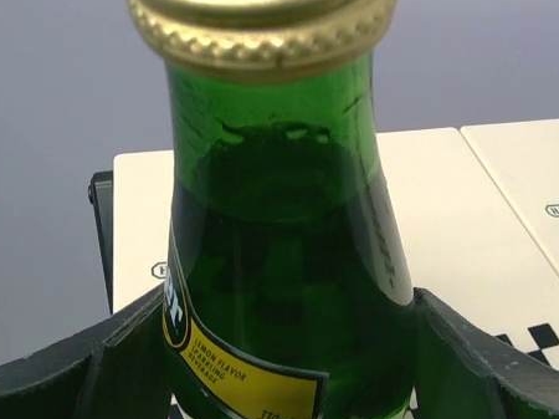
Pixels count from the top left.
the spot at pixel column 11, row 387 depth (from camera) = 0.074 meters.
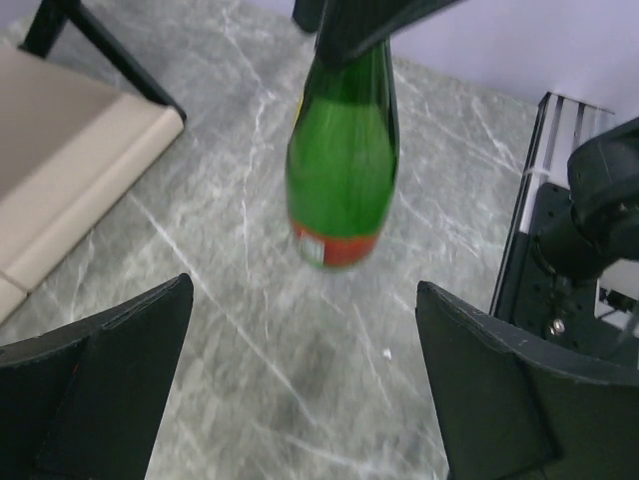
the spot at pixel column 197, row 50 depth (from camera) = 0.538 meters.
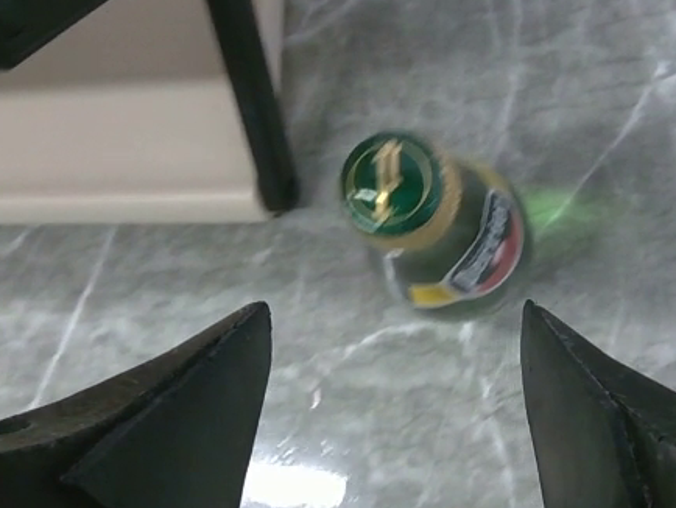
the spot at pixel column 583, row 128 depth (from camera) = 0.305 meters.
